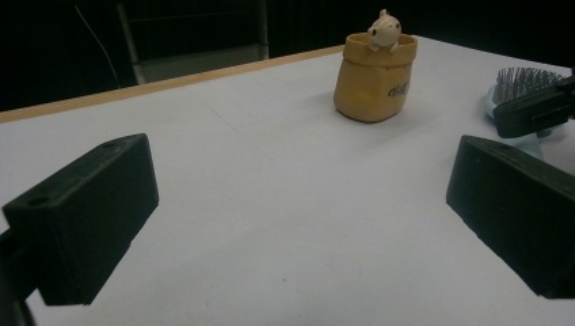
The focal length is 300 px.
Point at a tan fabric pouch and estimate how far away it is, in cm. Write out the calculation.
Position in the image: (373, 82)
Endpoints: (340, 69), (408, 83)
Apparent span = √((408 - 340)² + (83 - 69)²) = 69 px
Actual span ≈ 7.2 cm
Distance = focal length × actual span / apparent span = 300 × 7.2 / 69 = 31.3 cm
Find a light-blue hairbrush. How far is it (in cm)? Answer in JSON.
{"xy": [526, 78], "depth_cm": 31.0}
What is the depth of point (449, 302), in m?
0.153
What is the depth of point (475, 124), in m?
0.315
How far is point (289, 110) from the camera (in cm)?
34.3
